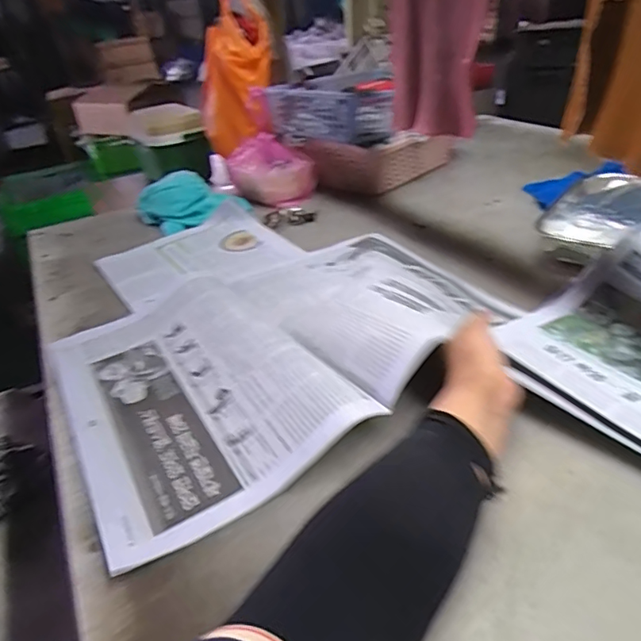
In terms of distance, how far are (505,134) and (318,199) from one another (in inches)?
22.64

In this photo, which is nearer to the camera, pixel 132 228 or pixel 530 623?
pixel 530 623

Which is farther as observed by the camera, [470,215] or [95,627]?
[470,215]

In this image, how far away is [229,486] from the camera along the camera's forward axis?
46.2cm

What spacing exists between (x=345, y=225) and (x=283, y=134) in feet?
0.923

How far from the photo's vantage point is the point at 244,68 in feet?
3.557

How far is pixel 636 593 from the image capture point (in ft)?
1.157

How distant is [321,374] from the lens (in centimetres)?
52.7

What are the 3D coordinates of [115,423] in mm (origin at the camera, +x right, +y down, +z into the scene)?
(-221, 111, 557)

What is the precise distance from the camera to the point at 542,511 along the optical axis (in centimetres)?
40.6

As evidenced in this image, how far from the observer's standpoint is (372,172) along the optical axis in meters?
1.040

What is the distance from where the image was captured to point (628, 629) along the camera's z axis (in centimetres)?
33.4

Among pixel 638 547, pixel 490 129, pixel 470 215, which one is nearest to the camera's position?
pixel 638 547

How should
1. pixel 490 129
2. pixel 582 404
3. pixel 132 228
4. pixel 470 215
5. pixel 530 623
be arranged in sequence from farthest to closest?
pixel 490 129 > pixel 132 228 > pixel 470 215 > pixel 582 404 > pixel 530 623

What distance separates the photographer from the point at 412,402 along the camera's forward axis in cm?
47.4

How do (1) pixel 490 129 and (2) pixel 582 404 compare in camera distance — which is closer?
(2) pixel 582 404

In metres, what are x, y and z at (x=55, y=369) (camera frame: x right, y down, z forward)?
(-0.332, 0.061, 0.647)

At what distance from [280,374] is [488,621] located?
28.7 cm

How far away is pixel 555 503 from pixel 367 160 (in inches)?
30.63

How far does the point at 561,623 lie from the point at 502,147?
44.85 inches

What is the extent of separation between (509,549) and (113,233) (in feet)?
3.054

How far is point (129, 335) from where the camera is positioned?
699mm

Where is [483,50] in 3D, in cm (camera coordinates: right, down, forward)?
(76.9, -127.5, 243.6)
